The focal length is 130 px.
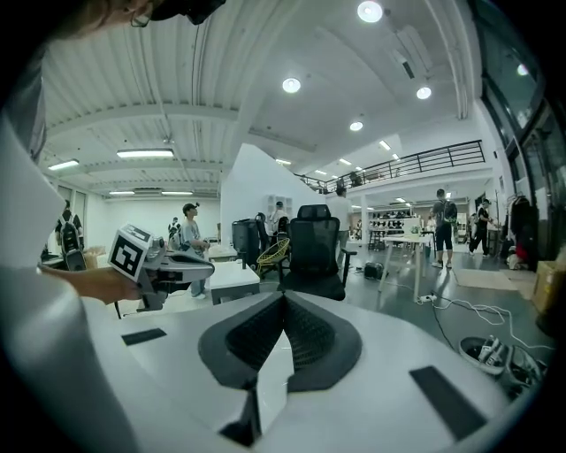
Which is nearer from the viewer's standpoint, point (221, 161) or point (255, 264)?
point (255, 264)

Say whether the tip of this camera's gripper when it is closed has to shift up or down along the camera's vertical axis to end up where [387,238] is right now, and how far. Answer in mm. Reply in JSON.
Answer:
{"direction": "down", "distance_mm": 96}

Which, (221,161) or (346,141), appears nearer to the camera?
(221,161)

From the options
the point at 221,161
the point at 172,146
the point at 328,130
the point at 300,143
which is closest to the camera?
the point at 172,146

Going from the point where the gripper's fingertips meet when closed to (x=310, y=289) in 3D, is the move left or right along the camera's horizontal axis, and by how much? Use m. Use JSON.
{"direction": "right", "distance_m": 0.206}

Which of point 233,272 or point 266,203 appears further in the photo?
point 266,203

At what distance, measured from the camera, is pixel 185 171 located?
2920 mm

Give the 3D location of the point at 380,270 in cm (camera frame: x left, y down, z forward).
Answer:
(-164.8, 74.5, 193.2)

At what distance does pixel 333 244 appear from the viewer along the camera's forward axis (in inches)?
50.12

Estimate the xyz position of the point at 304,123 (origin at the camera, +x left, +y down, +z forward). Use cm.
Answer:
(-95.6, -474.6, 523.3)

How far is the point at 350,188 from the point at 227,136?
19.355 ft

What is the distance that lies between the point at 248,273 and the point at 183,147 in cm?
291.5

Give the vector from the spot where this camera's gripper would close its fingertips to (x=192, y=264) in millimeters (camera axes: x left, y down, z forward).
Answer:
(173, 23, 122)

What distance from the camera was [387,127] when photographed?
404.4 cm

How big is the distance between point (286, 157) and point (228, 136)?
6.712 m

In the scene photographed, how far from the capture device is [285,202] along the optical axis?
14.163 ft

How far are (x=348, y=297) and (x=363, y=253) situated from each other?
2.885 meters

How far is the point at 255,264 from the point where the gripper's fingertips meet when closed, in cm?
272.2

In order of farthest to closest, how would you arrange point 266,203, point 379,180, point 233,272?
point 379,180 → point 266,203 → point 233,272

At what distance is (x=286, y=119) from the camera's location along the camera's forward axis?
4984 mm

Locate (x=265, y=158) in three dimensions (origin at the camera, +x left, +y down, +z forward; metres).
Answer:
(0.601, -2.249, 4.145)

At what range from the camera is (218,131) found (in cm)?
193.8

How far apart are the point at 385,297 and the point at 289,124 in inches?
275.36

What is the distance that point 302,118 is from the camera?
4.922 metres

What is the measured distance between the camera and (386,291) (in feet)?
4.910

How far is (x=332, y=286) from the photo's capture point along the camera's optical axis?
3.119 feet

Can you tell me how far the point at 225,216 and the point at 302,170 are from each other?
6.877 metres
